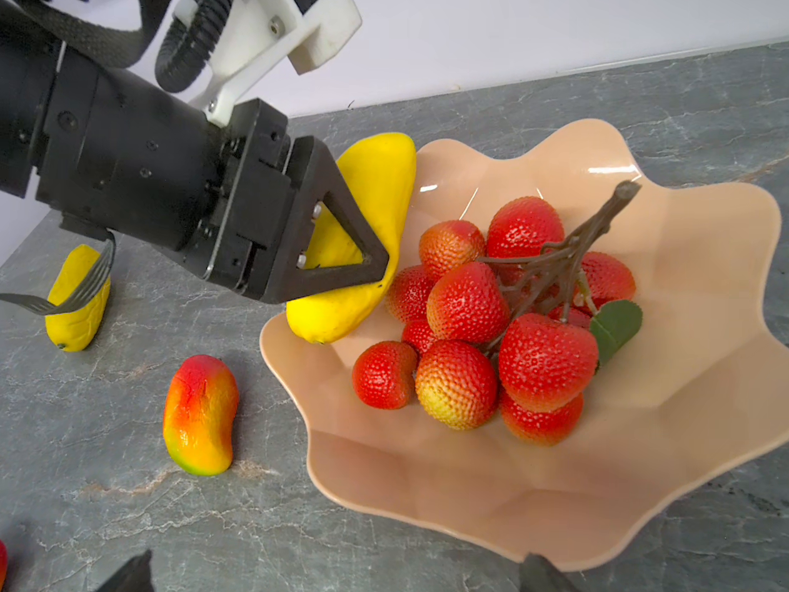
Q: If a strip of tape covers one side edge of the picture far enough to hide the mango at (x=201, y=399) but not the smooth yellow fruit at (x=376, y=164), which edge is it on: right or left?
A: left
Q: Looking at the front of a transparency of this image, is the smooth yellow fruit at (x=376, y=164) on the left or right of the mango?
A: right
